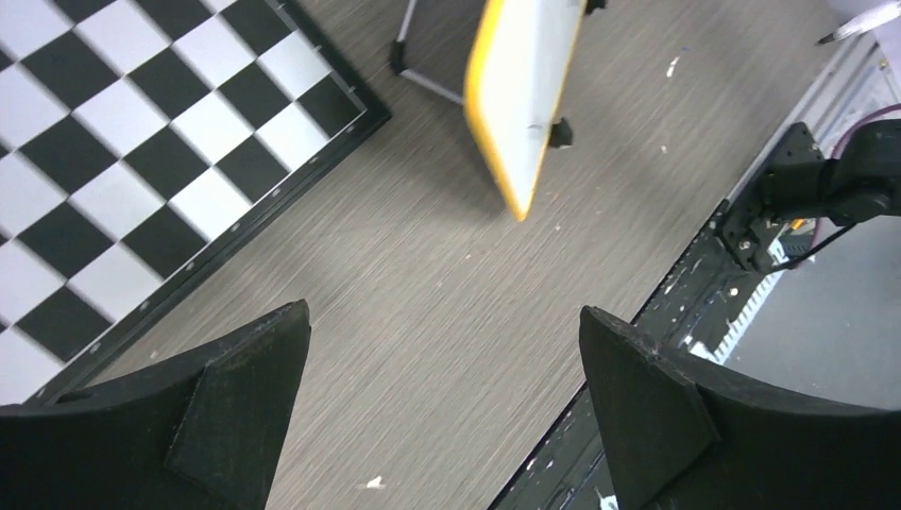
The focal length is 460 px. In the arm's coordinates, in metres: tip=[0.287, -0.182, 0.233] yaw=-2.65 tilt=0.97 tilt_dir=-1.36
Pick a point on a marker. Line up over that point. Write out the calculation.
Marker: pixel (859, 23)
Where the gripper would land: (340, 292)
Offset right in the picture ≈ 0.182 m
Offset up in the picture ≈ 0.119 m
Picture right, in the arm's axes = (cos(yaw), sin(yaw)) = (cos(-2.65), sin(-2.65)) = (-0.882, -0.472)
Picture up, in the arm's axes = (-sin(yaw), cos(yaw)) = (0.472, -0.882)
Move = offset right · picture right + offset up · picture up = 0.182 · (-0.882, -0.472) + 0.119 · (0.472, -0.882) = (-0.104, -0.191) m
Goal = tip + move = (0.287, -0.182) + (-0.104, -0.191) = (0.183, -0.373) m
Length of the move = √((-0.104)² + (-0.191)²) = 0.217 m
Lined up already (within 0.02 m)? 0.217 ≥ 0.02, so no
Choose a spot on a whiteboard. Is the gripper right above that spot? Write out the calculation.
Whiteboard: pixel (524, 45)
Where the gripper would land: (340, 292)
Offset right in the picture ≈ 0.074 m
Offset up in the picture ≈ 0.135 m
Picture right, in the arm's axes = (cos(yaw), sin(yaw)) = (cos(-2.65), sin(-2.65)) = (-0.882, -0.472)
Picture up, in the arm's axes = (-sin(yaw), cos(yaw)) = (0.472, -0.882)
Move = offset right · picture right + offset up · picture up = 0.074 · (-0.882, -0.472) + 0.135 · (0.472, -0.882) = (-0.002, -0.154) m
Goal = tip + move = (0.287, -0.182) + (-0.002, -0.154) = (0.285, -0.336) m
Length of the move = √((-0.002)² + (-0.154)²) = 0.154 m
Lined up (within 0.02 m)? 0.154 ≥ 0.02, so no
